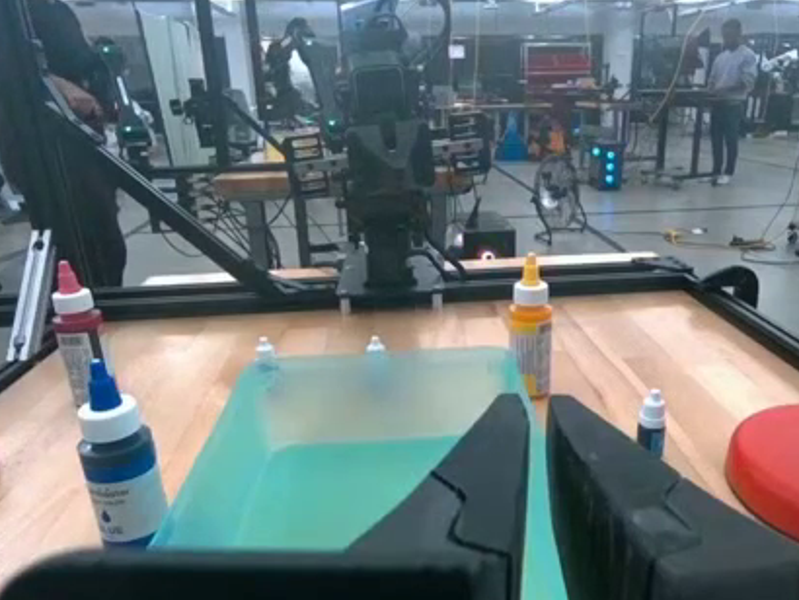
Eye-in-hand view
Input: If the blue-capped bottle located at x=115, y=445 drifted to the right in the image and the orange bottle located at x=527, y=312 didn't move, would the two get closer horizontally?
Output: yes
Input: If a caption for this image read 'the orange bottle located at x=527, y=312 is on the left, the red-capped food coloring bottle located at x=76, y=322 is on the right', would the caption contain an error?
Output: yes
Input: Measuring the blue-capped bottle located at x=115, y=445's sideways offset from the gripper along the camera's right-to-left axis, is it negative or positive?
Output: positive
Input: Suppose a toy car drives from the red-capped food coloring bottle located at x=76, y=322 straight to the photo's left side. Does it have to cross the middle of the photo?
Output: no
